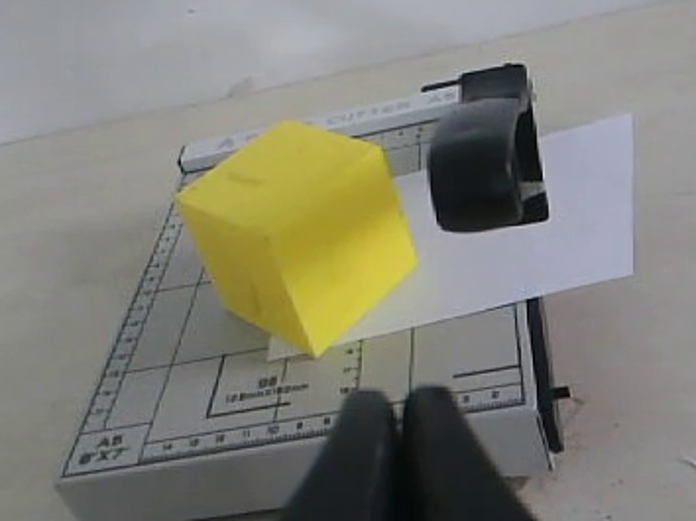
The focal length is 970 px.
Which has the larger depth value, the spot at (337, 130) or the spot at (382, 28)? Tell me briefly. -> Looks like the spot at (382, 28).
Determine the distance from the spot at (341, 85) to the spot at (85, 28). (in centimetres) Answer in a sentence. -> My estimate is 17.5 cm.
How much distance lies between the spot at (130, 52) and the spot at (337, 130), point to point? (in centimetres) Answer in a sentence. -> It's about 22.8 cm.
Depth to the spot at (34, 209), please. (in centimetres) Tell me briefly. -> About 64.0 cm from the camera.
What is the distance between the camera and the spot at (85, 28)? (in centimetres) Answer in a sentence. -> I'd estimate 65.5 cm.
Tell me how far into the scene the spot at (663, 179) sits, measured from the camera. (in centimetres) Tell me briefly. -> Looks like 46.3 cm.
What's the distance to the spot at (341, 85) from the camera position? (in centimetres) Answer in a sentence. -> The spot at (341, 85) sits about 64.6 cm away.
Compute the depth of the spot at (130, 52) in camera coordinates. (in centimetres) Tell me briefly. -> 66.3 cm.
